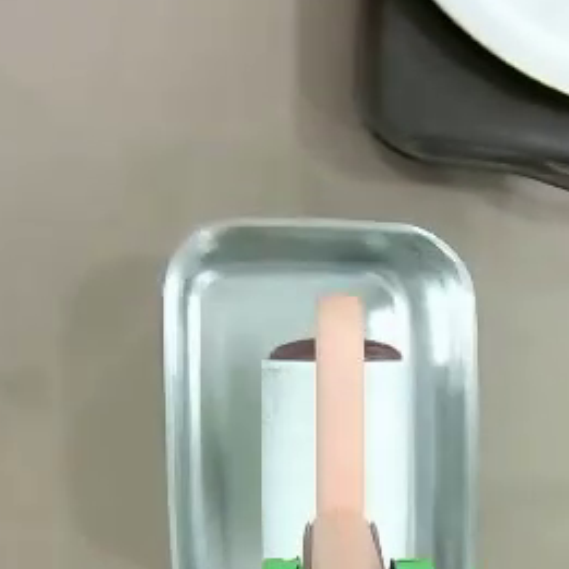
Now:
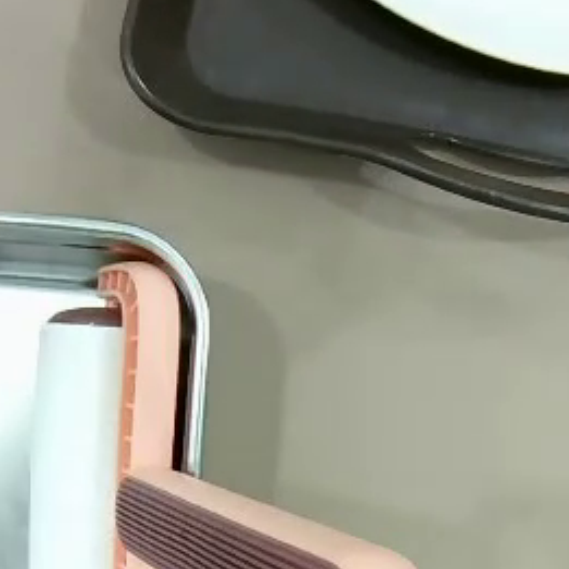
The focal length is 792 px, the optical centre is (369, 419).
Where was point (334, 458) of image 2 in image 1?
[513, 379]
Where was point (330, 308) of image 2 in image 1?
[500, 277]
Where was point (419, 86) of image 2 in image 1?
[536, 121]
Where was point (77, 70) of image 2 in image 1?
[304, 115]
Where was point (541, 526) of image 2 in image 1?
out of view
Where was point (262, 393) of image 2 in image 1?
hidden
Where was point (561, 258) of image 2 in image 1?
out of view
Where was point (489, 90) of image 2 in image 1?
out of view
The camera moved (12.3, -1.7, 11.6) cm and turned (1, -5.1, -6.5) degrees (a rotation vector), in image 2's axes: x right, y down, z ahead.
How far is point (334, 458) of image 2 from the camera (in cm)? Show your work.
Match in image 1: (513, 379)
Lens distortion: small
Without the rotation = (513, 379) rotated by (-1, 5.1, 6.5) degrees = (590, 413)
Shift in x = 590 − 334 = 256 px
Pixels from centre = 590 − 369 = 221 px
Depth = (focal length × move right − pixels from centre × move ahead) / shift = (792 × 12.3 − 221 × 11.6) / 256 = (9741.6 − 2563.6) / 256 = 7178 / 256 = 28.0 cm
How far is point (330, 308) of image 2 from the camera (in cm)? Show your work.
Match in image 1: (500, 277)
Lens distortion: small
Without the rotation = (500, 277) rotated by (-1, 5.1, 6.5) degrees = (588, 309)
Shift in x = 588 − 330 = 258 px
Pixels from centre = 588 − 369 = 219 px
Depth = (focal length × move right − pixels from centre × move ahead) / shift = (792 × 12.3 − 219 × 11.6) / 258 = (9741.6 − 2540.4) / 258 = 7201.2 / 258 = 27.9 cm
